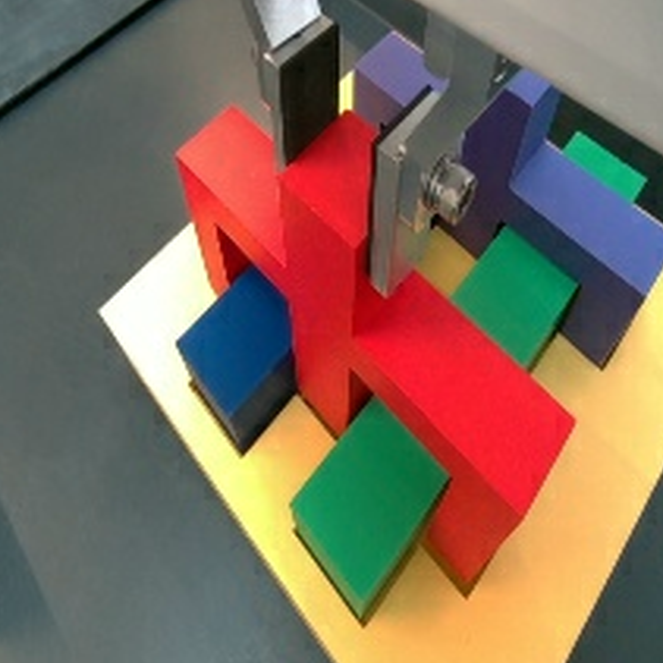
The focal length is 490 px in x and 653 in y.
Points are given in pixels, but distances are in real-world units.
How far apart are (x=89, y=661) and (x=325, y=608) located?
0.130m

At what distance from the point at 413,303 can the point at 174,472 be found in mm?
168

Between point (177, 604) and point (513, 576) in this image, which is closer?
point (513, 576)

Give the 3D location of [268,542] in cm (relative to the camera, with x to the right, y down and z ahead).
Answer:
(-2.6, 6.5, 20.1)

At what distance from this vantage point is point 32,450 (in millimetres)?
276

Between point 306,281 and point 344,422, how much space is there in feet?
0.195

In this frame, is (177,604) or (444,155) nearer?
(444,155)

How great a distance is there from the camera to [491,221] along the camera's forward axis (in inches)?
9.16

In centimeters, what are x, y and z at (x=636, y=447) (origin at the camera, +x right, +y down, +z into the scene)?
(13.0, 3.7, 21.1)

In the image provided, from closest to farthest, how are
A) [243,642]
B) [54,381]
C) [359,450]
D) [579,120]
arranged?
[359,450], [243,642], [54,381], [579,120]

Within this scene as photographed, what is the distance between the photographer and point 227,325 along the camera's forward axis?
0.677 feet

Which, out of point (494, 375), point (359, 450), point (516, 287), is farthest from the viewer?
point (516, 287)

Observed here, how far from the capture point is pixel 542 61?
71 mm

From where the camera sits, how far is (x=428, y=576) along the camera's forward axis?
0.636 ft

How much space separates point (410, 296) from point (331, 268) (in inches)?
1.29

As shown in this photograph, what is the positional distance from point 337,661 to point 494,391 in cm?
9.8

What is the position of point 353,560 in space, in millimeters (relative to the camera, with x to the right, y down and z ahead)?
(7, 58, 167)

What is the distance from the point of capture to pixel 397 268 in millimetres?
137

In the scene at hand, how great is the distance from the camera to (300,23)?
13.1cm

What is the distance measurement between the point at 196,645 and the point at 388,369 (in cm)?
15.7

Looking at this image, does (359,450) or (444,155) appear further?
(359,450)

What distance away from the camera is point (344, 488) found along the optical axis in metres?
0.174

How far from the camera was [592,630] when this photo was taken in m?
0.235
